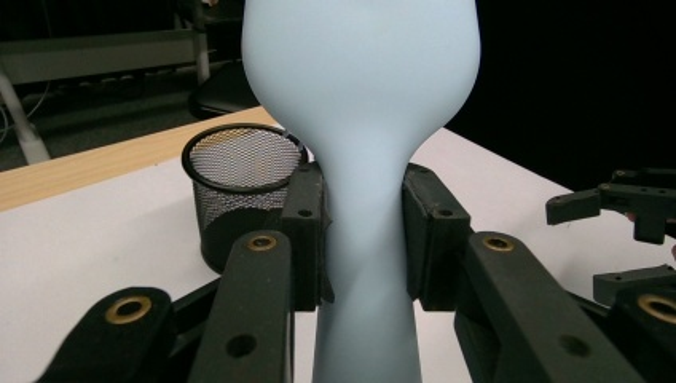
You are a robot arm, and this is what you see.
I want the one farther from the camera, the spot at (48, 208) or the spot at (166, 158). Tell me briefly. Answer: Probably the spot at (166, 158).
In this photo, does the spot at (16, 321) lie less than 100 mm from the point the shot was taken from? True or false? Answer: False
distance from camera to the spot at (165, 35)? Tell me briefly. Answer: 1518 mm from the camera.
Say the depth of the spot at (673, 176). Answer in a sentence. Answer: The depth is 255 mm.
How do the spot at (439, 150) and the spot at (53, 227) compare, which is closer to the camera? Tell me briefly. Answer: The spot at (53, 227).
